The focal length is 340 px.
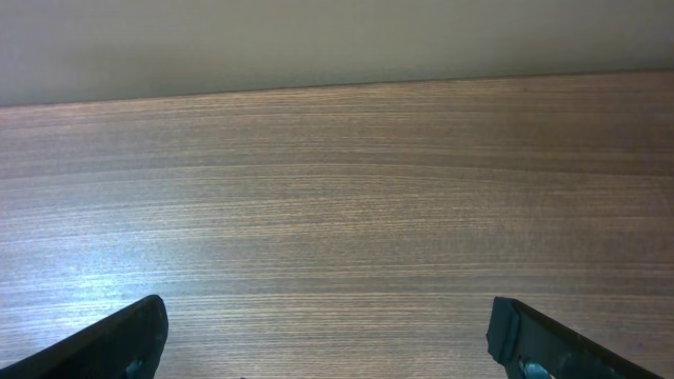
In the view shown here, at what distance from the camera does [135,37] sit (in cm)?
34.6

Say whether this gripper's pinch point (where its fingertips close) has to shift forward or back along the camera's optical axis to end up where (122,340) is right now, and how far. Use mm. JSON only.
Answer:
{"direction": "back", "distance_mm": 20}

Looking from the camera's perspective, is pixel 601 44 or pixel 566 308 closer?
pixel 566 308

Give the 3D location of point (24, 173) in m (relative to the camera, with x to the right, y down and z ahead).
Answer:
(-0.341, -0.017, 0.373)

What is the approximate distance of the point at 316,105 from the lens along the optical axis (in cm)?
39.5

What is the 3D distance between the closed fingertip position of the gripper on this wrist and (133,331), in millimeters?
49

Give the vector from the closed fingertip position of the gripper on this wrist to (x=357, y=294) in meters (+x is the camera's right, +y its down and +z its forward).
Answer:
(0.022, 0.061, 0.214)

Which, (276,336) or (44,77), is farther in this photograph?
(44,77)

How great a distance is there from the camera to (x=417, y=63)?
0.397 m

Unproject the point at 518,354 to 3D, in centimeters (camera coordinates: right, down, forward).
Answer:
(4.6, 4.1, 8.4)

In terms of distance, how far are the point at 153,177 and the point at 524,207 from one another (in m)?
0.386

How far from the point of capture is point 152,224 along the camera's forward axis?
34.3cm

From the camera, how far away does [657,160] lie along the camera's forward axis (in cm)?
35.3

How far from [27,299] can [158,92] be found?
25.7 centimetres

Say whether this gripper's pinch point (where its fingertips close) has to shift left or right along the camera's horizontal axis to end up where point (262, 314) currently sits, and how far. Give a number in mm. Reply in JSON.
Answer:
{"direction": "left", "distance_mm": 63}

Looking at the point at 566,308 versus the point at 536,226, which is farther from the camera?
the point at 536,226

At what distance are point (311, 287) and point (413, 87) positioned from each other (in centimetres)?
25.4

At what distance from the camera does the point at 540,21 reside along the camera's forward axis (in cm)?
34.8

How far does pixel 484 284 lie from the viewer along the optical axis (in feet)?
1.012

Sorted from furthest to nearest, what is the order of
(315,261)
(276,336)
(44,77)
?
(44,77) → (315,261) → (276,336)

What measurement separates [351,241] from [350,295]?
0.164 feet

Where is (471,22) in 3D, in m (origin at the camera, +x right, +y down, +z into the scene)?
(0.140, -0.170, 0.346)

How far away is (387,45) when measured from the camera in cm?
37.1

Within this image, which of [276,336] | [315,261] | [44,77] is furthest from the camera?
[44,77]

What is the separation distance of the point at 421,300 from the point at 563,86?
30.4cm

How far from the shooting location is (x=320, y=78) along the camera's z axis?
412 millimetres

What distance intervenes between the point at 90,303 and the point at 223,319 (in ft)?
0.421
